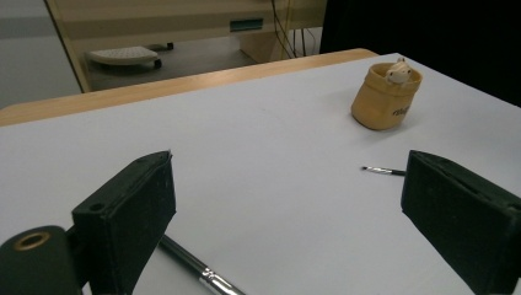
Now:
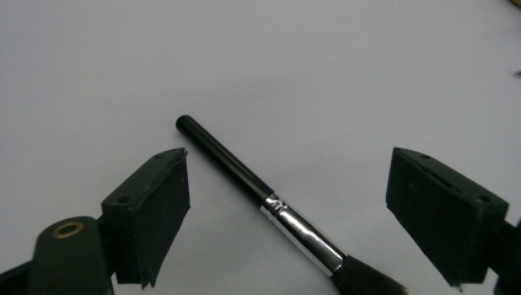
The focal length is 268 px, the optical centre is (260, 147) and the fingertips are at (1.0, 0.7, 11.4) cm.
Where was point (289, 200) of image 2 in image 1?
[221, 270]
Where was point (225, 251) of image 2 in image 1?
out of view
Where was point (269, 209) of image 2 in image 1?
[205, 278]
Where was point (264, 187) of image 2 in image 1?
[201, 264]
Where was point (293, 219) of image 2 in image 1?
[220, 285]
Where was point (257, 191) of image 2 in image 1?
[196, 267]
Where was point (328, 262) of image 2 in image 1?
out of view
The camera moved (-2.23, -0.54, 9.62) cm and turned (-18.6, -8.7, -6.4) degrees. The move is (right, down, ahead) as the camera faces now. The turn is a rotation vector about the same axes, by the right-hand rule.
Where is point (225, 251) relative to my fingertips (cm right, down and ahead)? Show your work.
Same point in image 1: out of view, so can't triangulate
Estimated depth ~ 13.6 cm
Right of the camera = (x - centre x) * depth / focal length = (225 - 260) * 13.6 / 268 = -1.8 cm
Down from the camera = (y - centre y) * depth / focal length = (251 - 147) * 13.6 / 268 = 5.3 cm
From the fingertips = (right, down, depth) - fingertips = (-1.8, 5.3, 13.6) - (1.0, 0.7, 11.4) = (-2.8, 4.6, 2.2) cm
Between the fingers? no
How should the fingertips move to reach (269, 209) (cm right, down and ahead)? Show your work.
Same point in image 1: (205, 278)
Lens distortion: small
Without the rotation = (205, 278) rotated by (18.6, 8.7, 6.4) degrees = (242, 177)
Parallax in y = 177 - 209 = -32 px
Pixels from centre = 177 - 147 = 30 px
Depth = (focal length * move down - pixels from centre * move ahead) / parallax = (268 * (-0.54) - 30 * 9.62) / (-32) = (-144.72 - 288.6) / (-32) = -433.32 / (-32) = 13.5 cm
Right of the camera = (x - centre x) * depth / focal length = (269 - 260) * 13.5 / 268 = 0.5 cm
Down from the camera = (y - centre y) * depth / focal length = (209 - 147) * 13.5 / 268 = 3.1 cm
From the fingertips = (right, down, depth) - fingertips = (0.5, 3.1, 13.5) - (1.0, 0.7, 11.4) = (-0.5, 2.4, 2.1) cm
Between the fingers? no
